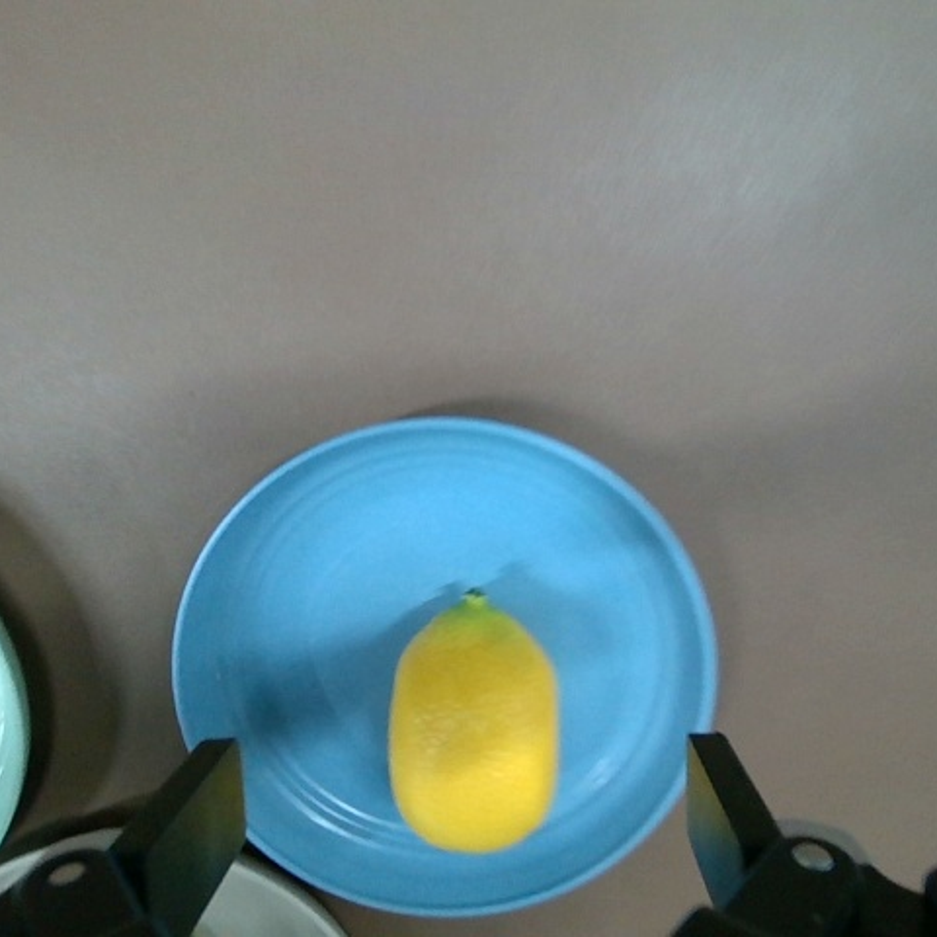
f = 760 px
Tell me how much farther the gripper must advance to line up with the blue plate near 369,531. 11.5 cm
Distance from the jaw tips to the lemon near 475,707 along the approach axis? 6.9 cm
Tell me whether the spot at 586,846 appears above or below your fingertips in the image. below
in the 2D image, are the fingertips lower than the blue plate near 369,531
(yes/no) yes
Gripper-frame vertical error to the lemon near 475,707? down: 2.2 cm
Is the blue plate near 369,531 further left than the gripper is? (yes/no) yes
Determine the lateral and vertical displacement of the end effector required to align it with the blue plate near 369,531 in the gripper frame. left: 4.1 cm, then up: 2.5 cm
